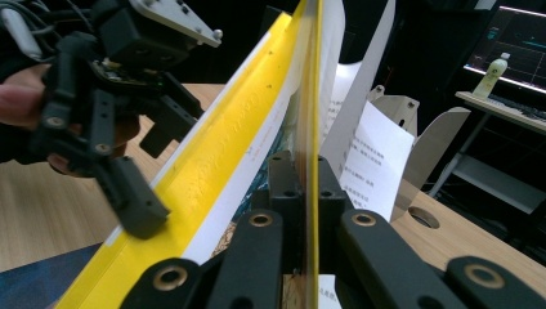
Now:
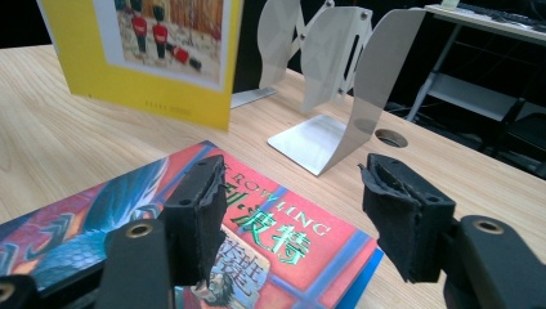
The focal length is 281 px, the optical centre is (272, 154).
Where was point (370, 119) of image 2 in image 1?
[405, 196]
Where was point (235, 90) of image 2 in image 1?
hidden
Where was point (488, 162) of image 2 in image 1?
[521, 259]
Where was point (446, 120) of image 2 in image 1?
[469, 202]
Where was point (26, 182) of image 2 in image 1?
[107, 202]
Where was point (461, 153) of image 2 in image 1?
[492, 245]
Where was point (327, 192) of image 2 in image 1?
hidden
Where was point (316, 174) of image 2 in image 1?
hidden
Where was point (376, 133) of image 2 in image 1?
[409, 209]
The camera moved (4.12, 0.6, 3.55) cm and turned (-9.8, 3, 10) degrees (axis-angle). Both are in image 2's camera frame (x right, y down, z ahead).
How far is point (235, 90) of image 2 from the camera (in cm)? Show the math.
Match in image 1: hidden, so can't triangulate
Depth by eye ≈ 44.7 cm
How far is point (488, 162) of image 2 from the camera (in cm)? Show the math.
Match in image 1: (521, 259)
Lens distortion: small
Corrected for the turn = (521, 259) rotated by (9.8, -3, -10) degrees = (497, 165)
Parallax in x = 497 - 488 = 9 px, too small to triangulate
Depth by eye ≈ 40.8 cm
